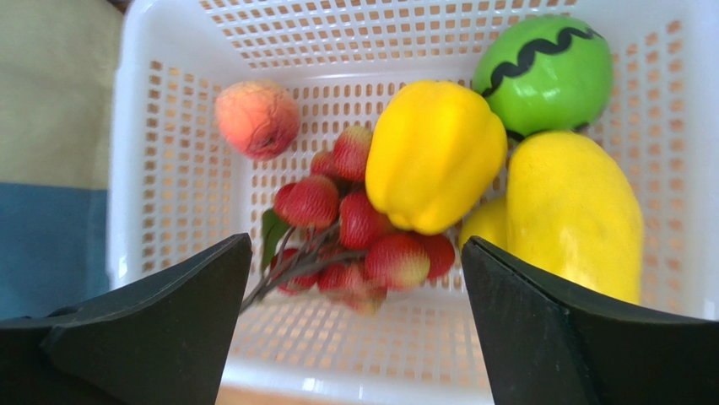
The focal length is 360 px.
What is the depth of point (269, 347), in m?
0.234
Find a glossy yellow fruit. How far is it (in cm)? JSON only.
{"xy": [575, 228], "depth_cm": 17.1}
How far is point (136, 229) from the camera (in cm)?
25.2
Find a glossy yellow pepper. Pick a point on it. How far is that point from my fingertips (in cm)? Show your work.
Where the fingertips would meet: pixel (353, 243), depth ~ 14.9 cm
Glossy yellow pepper: pixel (438, 151), depth ~ 19.5 cm
Forward = object depth - fingertip depth = 19.5 - 14.9 = 4.6 cm
Right of the fingertips ~ 4.5 cm
Down from the fingertips ~ -4.4 cm
Straight-line distance = sqrt(forward**2 + right**2 + down**2) = sqrt(4.6**2 + 4.5**2 + (-4.4)**2) = 7.8 cm
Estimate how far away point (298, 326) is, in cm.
25.6
